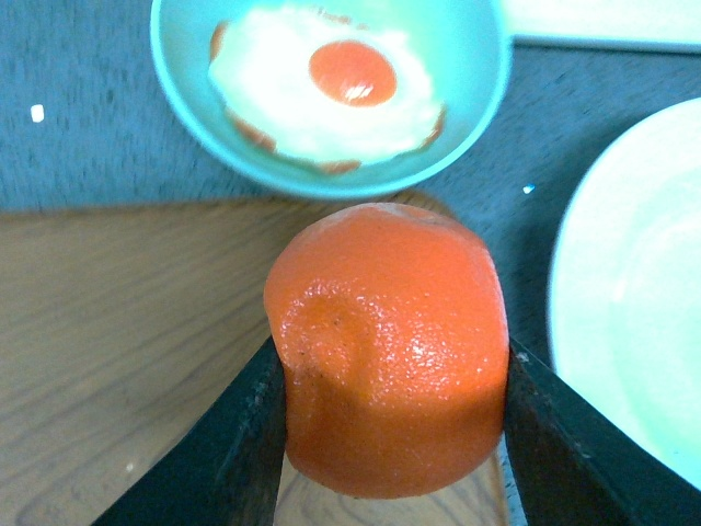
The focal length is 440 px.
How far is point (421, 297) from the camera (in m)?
0.09
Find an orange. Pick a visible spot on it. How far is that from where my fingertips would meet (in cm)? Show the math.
Where the fingertips would meet: pixel (394, 349), depth ≈ 10.2 cm
Orange: pixel (388, 345), depth ≈ 8.3 cm
Ahead = object depth - fingertip depth = 8.3 - 10.2 = -1.9 cm
Right of the fingertips ≈ -0.3 cm
Down from the fingertips ≈ -0.4 cm
Straight-line distance = sqrt(ahead^2 + right^2 + down^2) = sqrt((-1.9)^2 + (-0.3)^2 + (-0.4)^2) = 2.0 cm
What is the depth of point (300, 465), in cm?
9.2
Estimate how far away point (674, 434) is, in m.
0.19
